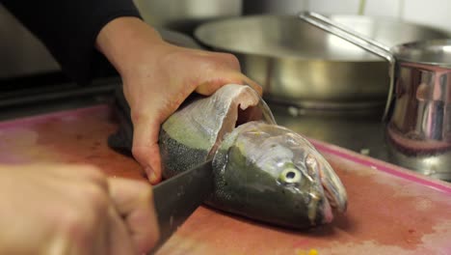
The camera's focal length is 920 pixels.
i need the depth for the fish at (248, 159)
The fish at (248, 159) sits about 32.9 in away.
What's the actual width across the fish at (248, 159)?
Probably around 3.9 in.
Report the depth value at the pot handle.
The camera is 39.3 in from the pot handle.
